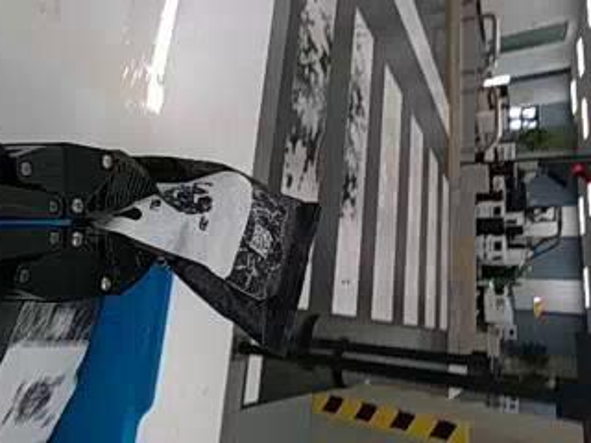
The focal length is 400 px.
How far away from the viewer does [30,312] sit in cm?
21.4

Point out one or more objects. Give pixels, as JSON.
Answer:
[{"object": "black packet", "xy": [252, 240]}]

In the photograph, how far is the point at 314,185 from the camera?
2344 mm

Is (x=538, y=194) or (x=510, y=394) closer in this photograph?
(x=510, y=394)

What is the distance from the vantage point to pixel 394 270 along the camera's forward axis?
146.27 inches

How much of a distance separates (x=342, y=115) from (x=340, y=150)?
9.88 inches

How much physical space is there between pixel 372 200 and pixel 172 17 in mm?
2933

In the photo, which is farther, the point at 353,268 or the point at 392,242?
the point at 392,242

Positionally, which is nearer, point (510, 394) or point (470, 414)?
point (510, 394)

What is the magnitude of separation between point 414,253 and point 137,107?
4.306 meters

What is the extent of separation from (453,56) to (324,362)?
657.3 centimetres

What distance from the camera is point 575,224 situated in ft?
37.373

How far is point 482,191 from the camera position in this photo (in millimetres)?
6715

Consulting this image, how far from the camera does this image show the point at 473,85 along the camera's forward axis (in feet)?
23.813

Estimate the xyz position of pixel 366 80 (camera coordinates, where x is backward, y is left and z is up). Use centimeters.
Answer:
(-318.5, -55.9, 112.0)

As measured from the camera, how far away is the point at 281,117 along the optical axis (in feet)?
6.712

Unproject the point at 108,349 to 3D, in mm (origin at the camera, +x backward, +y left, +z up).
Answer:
(-261, 124, -85)

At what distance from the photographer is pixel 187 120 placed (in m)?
0.395
